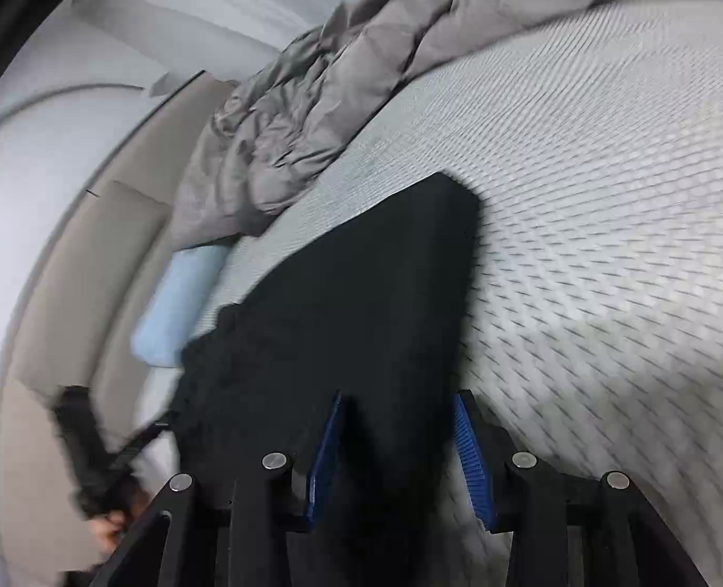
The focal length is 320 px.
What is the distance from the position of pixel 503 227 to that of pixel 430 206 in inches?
1.63

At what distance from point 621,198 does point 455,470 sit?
0.14 meters

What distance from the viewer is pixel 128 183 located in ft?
3.89

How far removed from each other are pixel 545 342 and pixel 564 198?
7.9 centimetres

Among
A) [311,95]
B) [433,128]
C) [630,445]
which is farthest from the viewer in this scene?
[311,95]

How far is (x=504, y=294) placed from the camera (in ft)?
0.46

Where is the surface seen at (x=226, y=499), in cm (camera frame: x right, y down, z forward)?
(-3.7, 5.2, 6.7)

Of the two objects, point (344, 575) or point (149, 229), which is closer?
point (344, 575)

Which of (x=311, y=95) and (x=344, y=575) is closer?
(x=344, y=575)

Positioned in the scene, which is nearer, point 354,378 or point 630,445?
point 630,445

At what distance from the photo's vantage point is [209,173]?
0.84m

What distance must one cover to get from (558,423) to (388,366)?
0.07m

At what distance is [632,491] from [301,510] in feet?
0.27

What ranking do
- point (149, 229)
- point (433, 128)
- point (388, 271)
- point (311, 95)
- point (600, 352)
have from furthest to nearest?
point (149, 229)
point (311, 95)
point (433, 128)
point (388, 271)
point (600, 352)

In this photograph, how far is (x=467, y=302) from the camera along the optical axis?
15.5cm

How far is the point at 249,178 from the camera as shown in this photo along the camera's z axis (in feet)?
2.38

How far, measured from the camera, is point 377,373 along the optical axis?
0.438 ft

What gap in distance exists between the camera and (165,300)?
34.00 inches

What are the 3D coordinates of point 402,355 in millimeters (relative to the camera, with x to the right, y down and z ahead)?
(16, 25, 128)

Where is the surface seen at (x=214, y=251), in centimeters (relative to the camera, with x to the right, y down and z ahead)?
(-44.7, -13.2, 90.8)

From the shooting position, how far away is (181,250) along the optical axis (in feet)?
3.10

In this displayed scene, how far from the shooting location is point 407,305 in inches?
5.56
